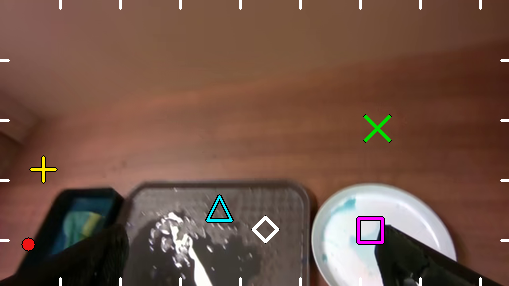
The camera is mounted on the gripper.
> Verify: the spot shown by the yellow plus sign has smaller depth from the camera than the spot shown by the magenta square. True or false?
false
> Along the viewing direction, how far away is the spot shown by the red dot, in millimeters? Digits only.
606
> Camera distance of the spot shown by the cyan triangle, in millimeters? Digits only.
502
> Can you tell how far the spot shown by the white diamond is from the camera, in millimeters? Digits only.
454
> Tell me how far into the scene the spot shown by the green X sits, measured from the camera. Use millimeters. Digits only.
499
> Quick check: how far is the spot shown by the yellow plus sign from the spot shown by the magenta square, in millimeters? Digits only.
871
